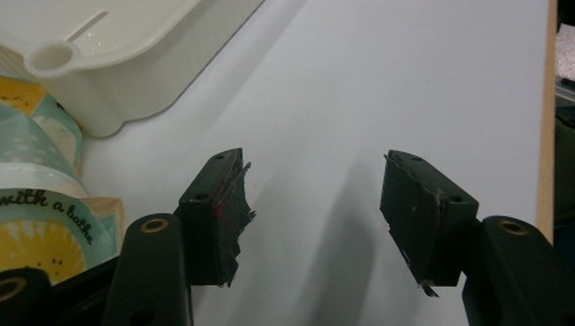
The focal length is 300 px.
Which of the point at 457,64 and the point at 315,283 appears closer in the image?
the point at 315,283

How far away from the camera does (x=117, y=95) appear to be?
0.368 ft

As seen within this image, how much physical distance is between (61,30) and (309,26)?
0.133 metres

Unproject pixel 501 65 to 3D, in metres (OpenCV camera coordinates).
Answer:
(0.122, -0.056, 0.166)

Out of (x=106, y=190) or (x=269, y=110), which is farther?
(x=269, y=110)

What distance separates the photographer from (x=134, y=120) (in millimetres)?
133

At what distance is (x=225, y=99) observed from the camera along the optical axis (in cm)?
14.2

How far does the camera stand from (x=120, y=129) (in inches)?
5.11

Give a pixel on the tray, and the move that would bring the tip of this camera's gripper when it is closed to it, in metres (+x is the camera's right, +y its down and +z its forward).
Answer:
(102, 61), offset (-0.071, -0.041, -0.016)

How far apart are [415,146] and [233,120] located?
8.5 cm

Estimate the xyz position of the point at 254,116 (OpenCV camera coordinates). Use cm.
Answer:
(-1.6, -2.2, 13.8)

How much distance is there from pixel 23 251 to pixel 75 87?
56mm

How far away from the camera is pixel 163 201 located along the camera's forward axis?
0.380 feet

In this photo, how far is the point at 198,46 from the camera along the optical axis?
13.4 cm

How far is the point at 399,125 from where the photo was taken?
14.1cm

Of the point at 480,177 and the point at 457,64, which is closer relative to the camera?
the point at 480,177

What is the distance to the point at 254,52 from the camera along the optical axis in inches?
6.25

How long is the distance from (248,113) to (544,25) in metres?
0.199
